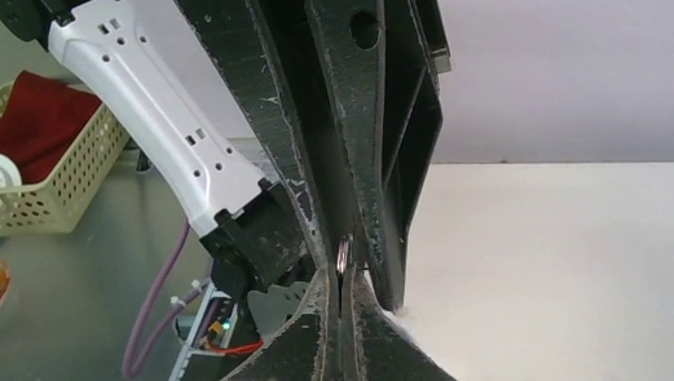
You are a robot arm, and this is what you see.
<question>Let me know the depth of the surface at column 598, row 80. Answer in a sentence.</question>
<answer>It's roughly 66.6 centimetres from the lens.</answer>
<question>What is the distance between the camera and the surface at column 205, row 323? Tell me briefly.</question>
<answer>Approximately 55.8 centimetres.</answer>
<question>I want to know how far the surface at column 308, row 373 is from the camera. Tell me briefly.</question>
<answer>Close to 7.9 centimetres.</answer>
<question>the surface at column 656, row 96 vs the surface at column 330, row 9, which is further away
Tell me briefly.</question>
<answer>Probably the surface at column 656, row 96.</answer>
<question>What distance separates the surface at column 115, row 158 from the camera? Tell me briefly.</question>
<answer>80.0 centimetres.</answer>
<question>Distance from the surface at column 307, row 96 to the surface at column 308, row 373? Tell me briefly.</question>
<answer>approx 9.3 centimetres</answer>
